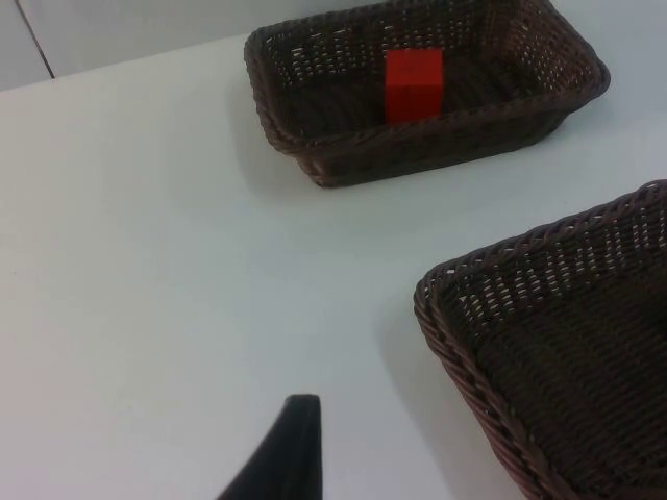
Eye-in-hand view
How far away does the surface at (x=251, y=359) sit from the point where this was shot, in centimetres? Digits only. 45.9
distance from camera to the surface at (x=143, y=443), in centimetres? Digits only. 42.4
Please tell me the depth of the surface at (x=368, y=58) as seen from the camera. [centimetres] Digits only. 63.8
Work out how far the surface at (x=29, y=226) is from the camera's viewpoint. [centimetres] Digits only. 56.1
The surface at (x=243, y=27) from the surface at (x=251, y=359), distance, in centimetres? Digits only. 44.1
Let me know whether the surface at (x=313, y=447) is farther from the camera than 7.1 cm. Yep.
